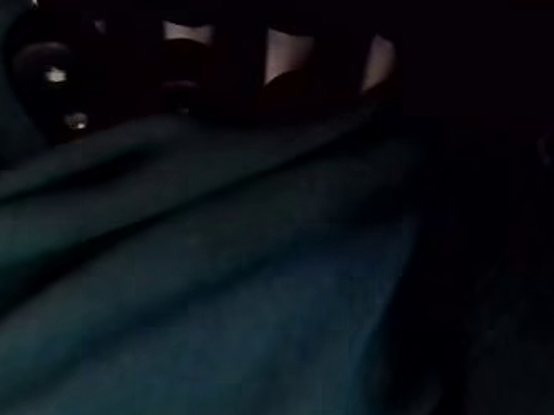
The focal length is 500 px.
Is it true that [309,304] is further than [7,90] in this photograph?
No

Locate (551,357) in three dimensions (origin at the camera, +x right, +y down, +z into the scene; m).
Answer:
(0.035, 0.019, 0.062)

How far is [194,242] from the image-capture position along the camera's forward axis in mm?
70

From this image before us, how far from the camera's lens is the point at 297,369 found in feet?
0.218

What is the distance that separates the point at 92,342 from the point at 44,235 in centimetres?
1.6

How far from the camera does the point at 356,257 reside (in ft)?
0.238

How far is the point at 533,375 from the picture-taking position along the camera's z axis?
6.3cm

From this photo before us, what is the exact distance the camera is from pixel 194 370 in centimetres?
6.4

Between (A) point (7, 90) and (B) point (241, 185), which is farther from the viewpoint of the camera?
(A) point (7, 90)

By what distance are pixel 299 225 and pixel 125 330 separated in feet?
0.089

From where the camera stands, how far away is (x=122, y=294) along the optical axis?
65 mm

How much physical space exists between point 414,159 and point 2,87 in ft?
0.252

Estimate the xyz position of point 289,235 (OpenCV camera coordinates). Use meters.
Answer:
(0.002, 0.004, 0.072)

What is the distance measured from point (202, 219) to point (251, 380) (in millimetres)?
23

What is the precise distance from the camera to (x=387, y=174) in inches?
3.06

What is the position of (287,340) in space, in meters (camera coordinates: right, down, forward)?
(0.001, 0.018, 0.067)

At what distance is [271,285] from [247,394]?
14mm

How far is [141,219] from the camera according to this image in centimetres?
7.1

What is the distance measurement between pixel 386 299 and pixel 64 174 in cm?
4.9

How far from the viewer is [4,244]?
0.068 m
